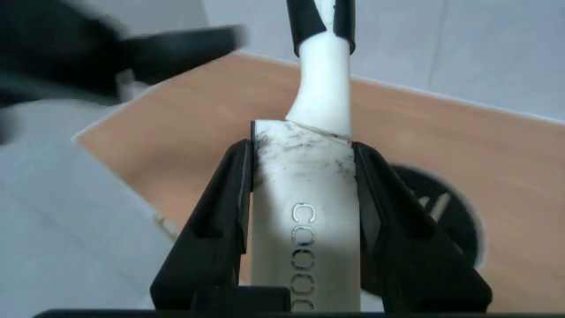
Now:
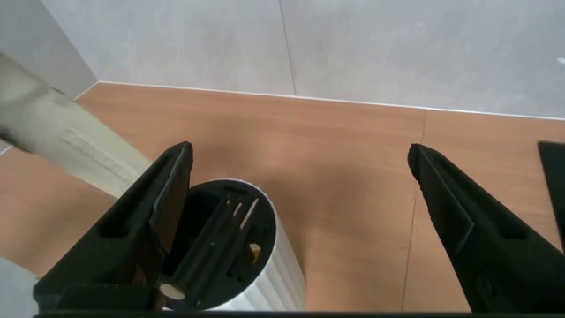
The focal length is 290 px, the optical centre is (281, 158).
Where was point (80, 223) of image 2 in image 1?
[201, 176]
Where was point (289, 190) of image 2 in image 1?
hidden
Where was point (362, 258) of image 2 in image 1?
[513, 285]
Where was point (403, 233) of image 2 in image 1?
out of view
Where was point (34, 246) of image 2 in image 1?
[161, 186]
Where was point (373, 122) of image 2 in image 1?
[527, 133]
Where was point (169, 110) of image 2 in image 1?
[286, 84]
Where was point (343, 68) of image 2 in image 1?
[504, 65]
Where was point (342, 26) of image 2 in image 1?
[524, 13]
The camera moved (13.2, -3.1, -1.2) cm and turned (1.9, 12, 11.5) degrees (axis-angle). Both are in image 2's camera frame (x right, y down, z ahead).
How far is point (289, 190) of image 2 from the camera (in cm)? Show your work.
Same point in image 1: hidden, so can't triangulate
Estimated depth ≈ 59.7 cm
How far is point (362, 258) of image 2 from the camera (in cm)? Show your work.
Same point in image 1: (513, 285)
Lens distortion: small
Corrected for the turn = (513, 285) rotated by (-1.9, -12, -11.5) degrees = (447, 241)
Disparity in x = 447 − 362 = 85 px
Pixels from centre = 447 − 281 = 166 px
Depth = (focal length × move right − pixels from centre × move ahead) / disparity = (290 × 13.2 − 166 × (-1.2)) / 85 = (3828 − (-199.2)) / 85 = 4027.2 / 85 = 47.4 cm
